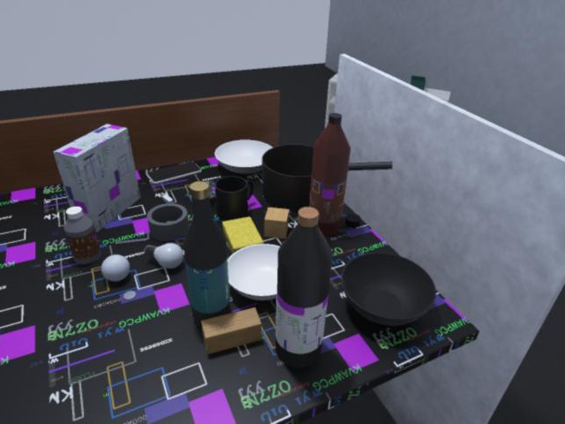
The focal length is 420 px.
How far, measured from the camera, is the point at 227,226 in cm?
105.8

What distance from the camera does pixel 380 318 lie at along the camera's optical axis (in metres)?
0.786

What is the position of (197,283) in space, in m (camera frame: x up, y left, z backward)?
(-0.129, 0.154, -0.771)

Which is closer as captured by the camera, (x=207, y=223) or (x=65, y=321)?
(x=207, y=223)

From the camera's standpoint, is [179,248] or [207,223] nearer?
[207,223]

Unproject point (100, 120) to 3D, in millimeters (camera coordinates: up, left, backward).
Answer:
(275, 547, -1291)

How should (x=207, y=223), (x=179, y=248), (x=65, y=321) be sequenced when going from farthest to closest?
(x=179, y=248)
(x=65, y=321)
(x=207, y=223)

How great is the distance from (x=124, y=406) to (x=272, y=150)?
0.777m

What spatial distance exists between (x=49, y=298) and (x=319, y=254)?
0.605 meters

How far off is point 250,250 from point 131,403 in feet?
1.285

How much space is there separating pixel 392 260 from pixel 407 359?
0.746ft

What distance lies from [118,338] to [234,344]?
8.66 inches

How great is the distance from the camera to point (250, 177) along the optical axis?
4.354 ft

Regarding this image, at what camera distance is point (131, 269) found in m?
0.967

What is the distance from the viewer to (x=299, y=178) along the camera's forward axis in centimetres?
111.3

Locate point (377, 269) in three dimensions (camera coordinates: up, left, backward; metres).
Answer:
(-0.131, -0.214, -0.939)

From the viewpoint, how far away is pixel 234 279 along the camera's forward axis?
3.022ft

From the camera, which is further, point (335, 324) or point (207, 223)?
point (335, 324)

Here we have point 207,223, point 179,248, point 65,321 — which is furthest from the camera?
point 179,248

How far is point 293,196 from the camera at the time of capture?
1147 mm

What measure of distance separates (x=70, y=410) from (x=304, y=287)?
427mm

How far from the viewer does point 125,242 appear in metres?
1.042

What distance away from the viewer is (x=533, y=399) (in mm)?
1730
